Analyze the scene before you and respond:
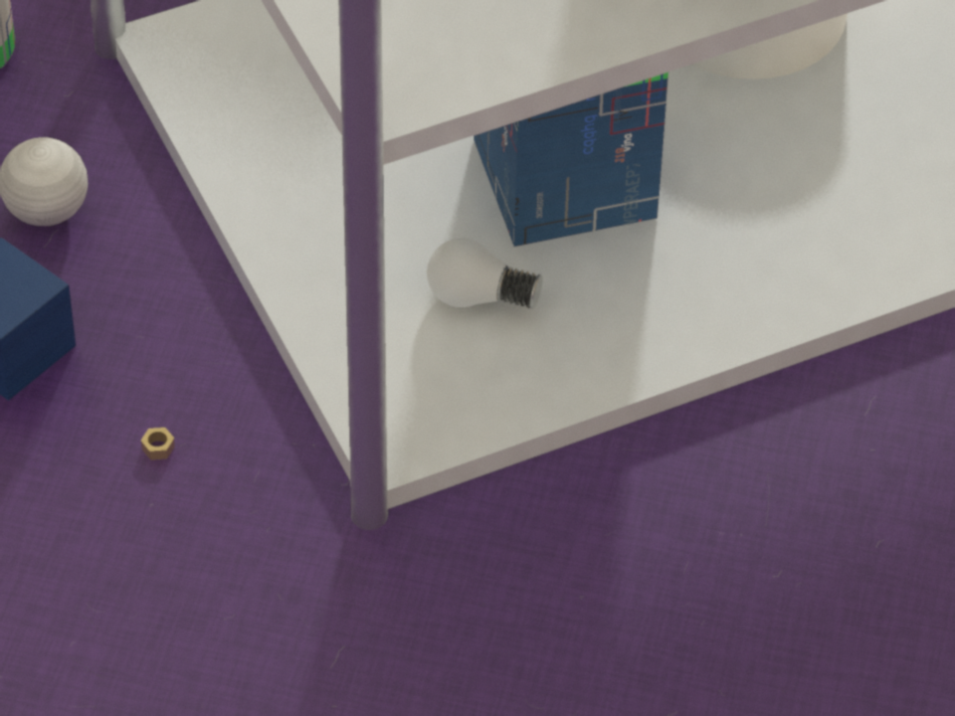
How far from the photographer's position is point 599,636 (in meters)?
1.543

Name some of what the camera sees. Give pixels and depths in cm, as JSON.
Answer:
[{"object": "bulb", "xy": [478, 276], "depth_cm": 162.3}, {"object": "ball", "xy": [43, 181], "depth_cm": 166.0}]

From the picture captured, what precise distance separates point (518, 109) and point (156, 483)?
27.9 centimetres

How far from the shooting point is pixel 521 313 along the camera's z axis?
5.387 feet

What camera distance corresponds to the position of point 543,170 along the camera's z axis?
5.354 feet

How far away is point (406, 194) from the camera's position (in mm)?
1689

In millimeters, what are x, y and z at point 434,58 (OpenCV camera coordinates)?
(-17, -120, 1433)

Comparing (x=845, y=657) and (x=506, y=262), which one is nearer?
(x=845, y=657)

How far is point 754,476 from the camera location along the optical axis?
5.249ft

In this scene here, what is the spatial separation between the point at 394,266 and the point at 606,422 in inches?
5.11

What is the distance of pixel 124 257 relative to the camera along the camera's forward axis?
1.679 m

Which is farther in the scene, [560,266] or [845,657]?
[560,266]

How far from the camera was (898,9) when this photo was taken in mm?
1772

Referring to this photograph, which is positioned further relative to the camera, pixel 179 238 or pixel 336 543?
pixel 179 238

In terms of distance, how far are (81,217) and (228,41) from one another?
0.124 meters

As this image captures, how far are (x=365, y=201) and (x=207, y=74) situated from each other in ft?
1.131

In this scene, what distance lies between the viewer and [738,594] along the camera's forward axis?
5.112 feet

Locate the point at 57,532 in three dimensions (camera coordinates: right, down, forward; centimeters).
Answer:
(-18.5, 7.7, 157.5)
